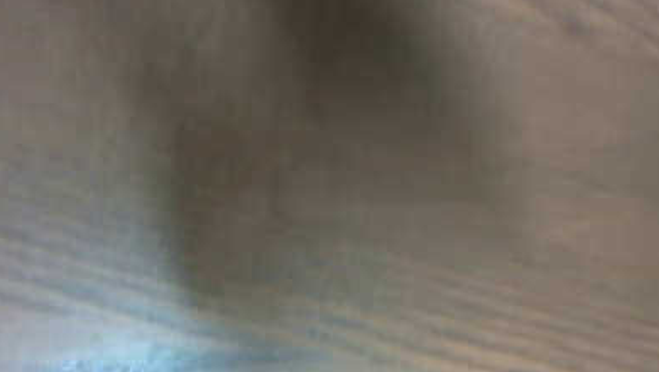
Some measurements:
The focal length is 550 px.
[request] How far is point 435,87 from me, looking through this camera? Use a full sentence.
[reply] Seen from the camera, point 435,87 lies at a depth of 261 millimeters.
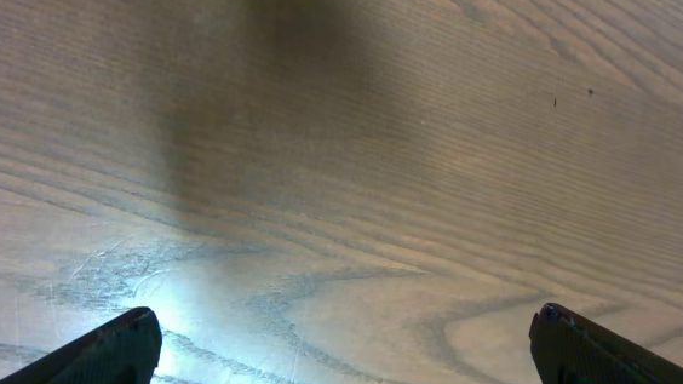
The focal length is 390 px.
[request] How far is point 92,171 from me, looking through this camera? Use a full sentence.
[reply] Seen from the camera, point 92,171 lies at a depth of 204 millimeters.
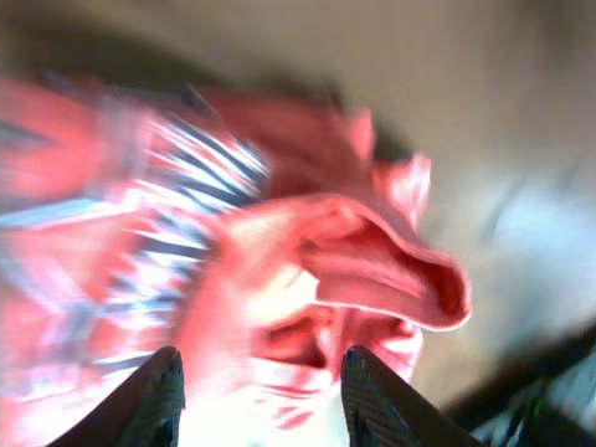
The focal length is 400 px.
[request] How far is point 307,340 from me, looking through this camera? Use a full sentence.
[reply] Seen from the camera, point 307,340 lies at a depth of 246 millimeters.
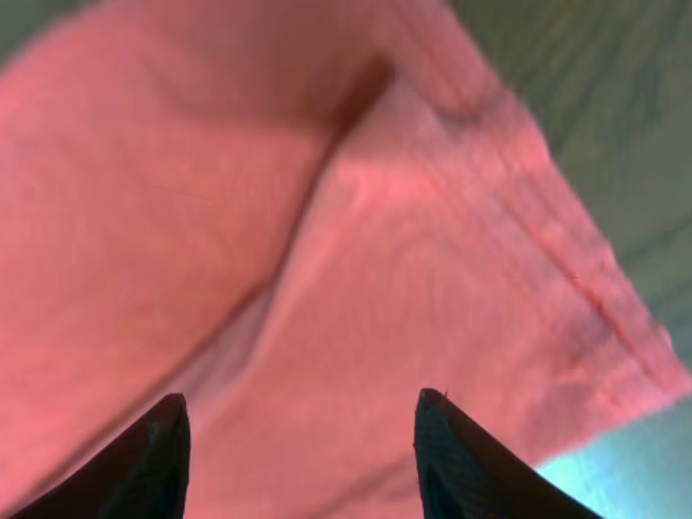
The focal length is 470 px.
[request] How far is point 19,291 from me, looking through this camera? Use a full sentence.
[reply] Seen from the camera, point 19,291 lies at a depth of 259 millimeters.
